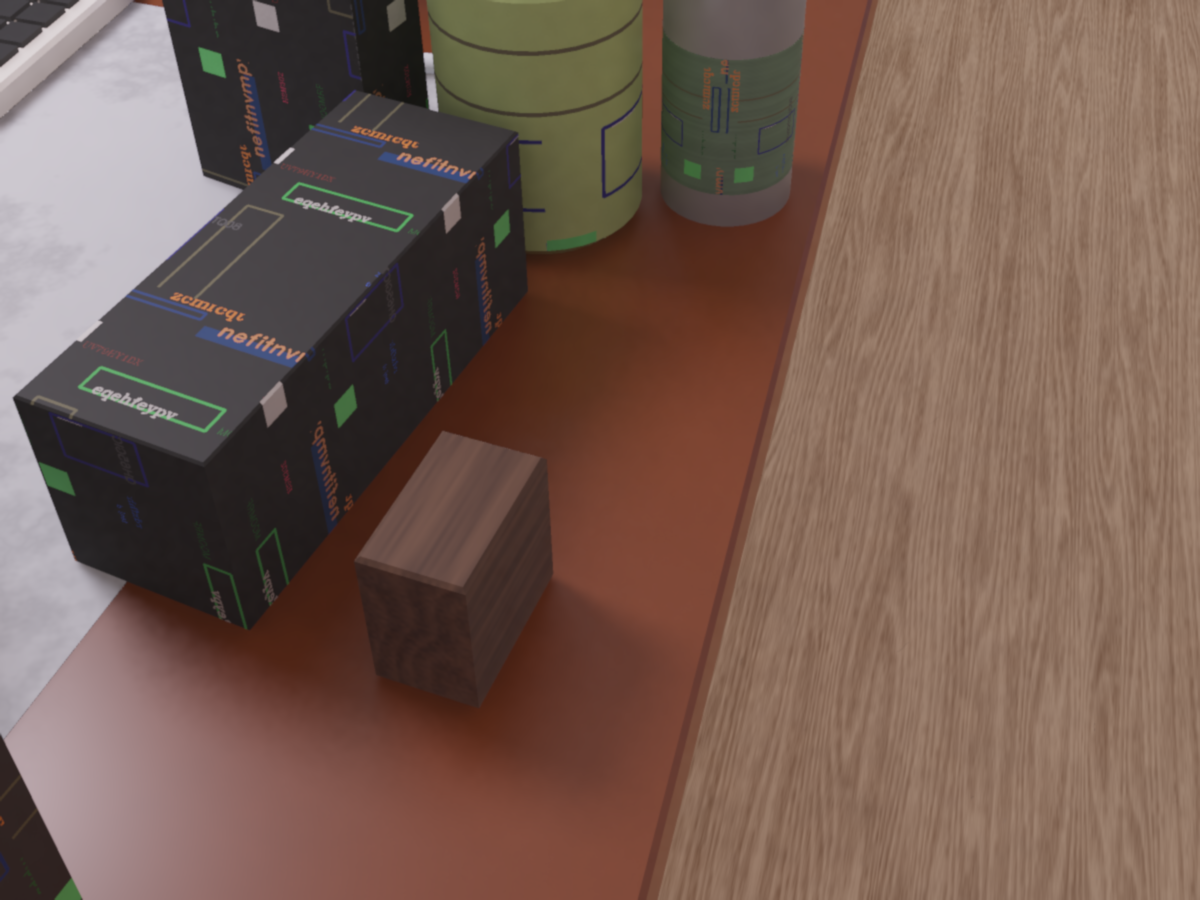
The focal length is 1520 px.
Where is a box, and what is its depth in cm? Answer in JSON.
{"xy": [281, 355], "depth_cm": 44.5}
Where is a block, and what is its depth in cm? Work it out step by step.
Pixel: (457, 567)
Edges: (392, 679), (517, 452)
Size in pixels = √((517 - 392)² + (679 - 452)²) = 259 px
Actual size ≈ 7.6 cm
Distance = focal length · actual size / size in pixels = 1520 · 7.6 / 259 = 44.6 cm
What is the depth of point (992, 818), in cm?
133.6
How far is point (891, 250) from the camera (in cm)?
192.8
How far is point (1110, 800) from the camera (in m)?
1.347
